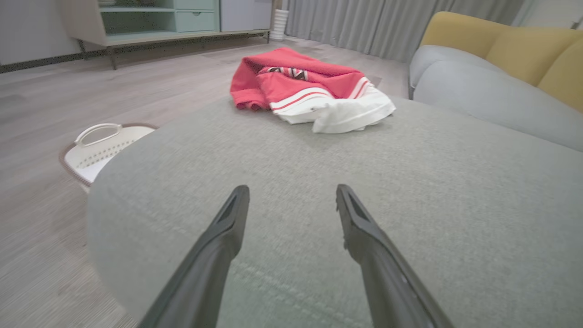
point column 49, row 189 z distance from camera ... 59.5 centimetres
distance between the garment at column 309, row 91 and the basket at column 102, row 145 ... 62.5 centimetres
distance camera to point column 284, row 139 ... 25.3 centimetres
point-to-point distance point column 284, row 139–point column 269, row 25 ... 296.2 centimetres
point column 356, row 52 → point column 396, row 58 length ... 58.8 centimetres
